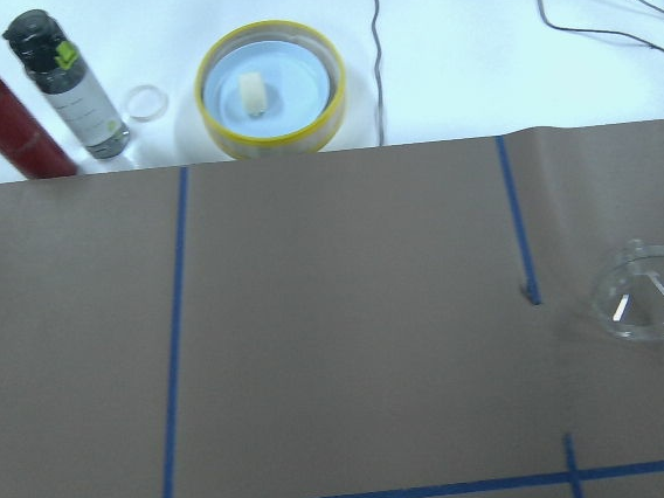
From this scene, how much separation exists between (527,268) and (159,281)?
423 millimetres

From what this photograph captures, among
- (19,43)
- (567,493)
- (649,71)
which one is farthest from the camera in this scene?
(649,71)

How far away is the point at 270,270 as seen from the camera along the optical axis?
0.63 m

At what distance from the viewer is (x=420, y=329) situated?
598 mm

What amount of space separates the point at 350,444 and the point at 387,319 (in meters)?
0.14

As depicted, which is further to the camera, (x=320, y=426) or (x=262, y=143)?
(x=262, y=143)

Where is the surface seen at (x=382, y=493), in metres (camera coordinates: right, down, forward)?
(0.050, 0.241, 0.538)

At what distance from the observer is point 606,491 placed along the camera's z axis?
1.751ft

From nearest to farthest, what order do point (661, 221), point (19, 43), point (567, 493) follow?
point (567, 493)
point (19, 43)
point (661, 221)

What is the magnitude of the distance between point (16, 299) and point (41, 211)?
114 millimetres

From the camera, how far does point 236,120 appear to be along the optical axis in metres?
0.71

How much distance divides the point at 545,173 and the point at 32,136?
2.029 feet

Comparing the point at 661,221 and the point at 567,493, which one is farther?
the point at 661,221

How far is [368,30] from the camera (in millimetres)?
780

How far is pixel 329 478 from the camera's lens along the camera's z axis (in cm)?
54.4

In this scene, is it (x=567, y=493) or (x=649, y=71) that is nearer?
(x=567, y=493)

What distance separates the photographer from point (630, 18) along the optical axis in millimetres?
776

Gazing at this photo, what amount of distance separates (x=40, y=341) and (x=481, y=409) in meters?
0.48

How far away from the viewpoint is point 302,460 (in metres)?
0.55

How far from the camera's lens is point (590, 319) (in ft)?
1.96

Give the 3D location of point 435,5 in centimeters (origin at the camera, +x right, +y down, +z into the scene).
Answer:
(15.3, -36.0, 79.4)

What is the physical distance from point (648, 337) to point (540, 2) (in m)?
0.50

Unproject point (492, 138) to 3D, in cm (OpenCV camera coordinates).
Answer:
(20.4, -14.0, 68.6)
